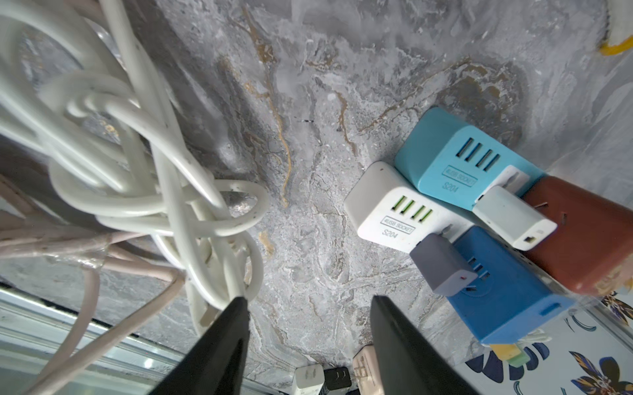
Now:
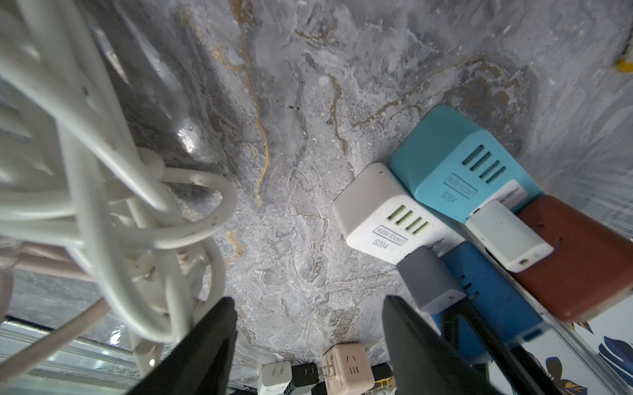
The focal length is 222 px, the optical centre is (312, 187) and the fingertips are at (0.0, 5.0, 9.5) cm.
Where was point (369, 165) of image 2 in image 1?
[372, 164]
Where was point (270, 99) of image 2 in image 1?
[289, 116]
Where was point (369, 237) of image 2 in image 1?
[378, 227]
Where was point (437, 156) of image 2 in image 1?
[432, 151]
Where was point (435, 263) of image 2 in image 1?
[445, 249]
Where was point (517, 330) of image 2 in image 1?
[529, 303]
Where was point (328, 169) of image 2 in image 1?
[341, 170]
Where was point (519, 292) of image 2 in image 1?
[528, 268]
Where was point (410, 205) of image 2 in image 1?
[411, 195]
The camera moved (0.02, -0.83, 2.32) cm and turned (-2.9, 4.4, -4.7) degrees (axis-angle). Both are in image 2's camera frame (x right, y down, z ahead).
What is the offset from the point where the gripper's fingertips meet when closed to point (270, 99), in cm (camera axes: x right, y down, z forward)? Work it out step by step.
Match in image 1: (289, 116)
Lens distortion: small
Without the rotation = (289, 116) rotated by (2.9, -4.4, 4.7) degrees = (278, 100)
Disparity in x = 278 - 270 = 8 px, too small to triangulate
Depth ≈ 11.0 cm
Right of the camera ≈ -2.1 cm
Down from the camera ≈ -4.1 cm
From the fingertips = (right, down, depth) - fingertips = (-2.1, -4.1, 11.0) - (0.0, 5.0, 9.5) = (-2.1, -9.1, 1.5) cm
Between the fingers? no
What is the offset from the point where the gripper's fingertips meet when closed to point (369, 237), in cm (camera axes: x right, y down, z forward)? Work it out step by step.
Match in image 1: (378, 227)
Lens distortion: small
Without the rotation = (378, 227) rotated by (2.9, -4.4, 4.7) degrees = (356, 219)
Disparity in y = 219 - 237 = -18 px
Pixels from centre = 219 - 187 = 32 px
Depth = (focal length × move down - pixels from centre × move ahead) / disparity = (222 × (-0.83) - 32 × 2.32) / (-18) = (-184.26 - 74.24) / (-18) = -258.5 / (-18) = 14.4 cm
Right of the camera ≈ 3.7 cm
Down from the camera ≈ 3.0 cm
From the fingertips = (right, down, depth) - fingertips = (3.7, 3.0, 14.4) - (0.0, 5.0, 9.5) = (3.7, -2.0, 4.9) cm
Between the fingers? no
